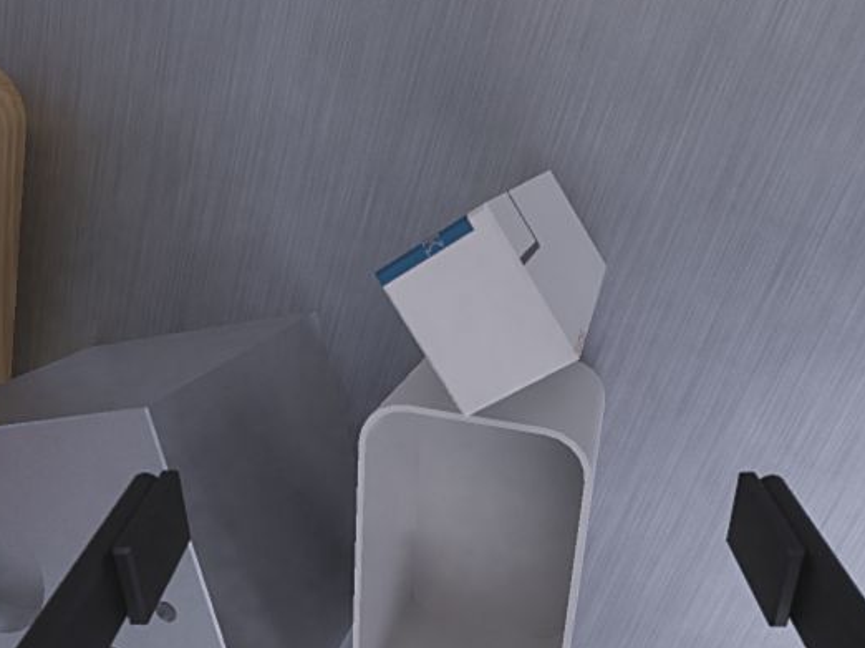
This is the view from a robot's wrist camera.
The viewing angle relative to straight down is 22 degrees.
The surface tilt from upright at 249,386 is 0 degrees.
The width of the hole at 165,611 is 0.2 inches.
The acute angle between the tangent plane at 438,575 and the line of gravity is 90 degrees.
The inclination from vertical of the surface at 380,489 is 0 degrees.
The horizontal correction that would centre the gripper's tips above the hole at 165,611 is 3.6 inches.
